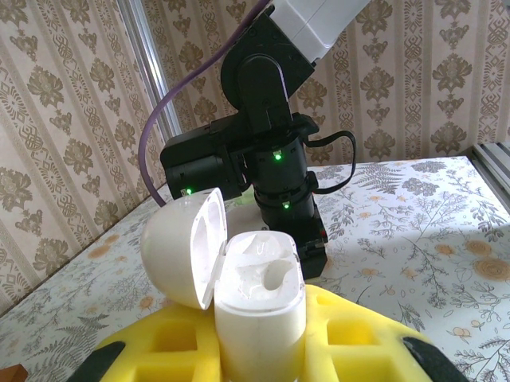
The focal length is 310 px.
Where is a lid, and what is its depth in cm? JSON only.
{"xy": [183, 243], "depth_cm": 6.4}
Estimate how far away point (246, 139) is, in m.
0.272
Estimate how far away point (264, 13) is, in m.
0.225
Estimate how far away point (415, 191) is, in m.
0.541
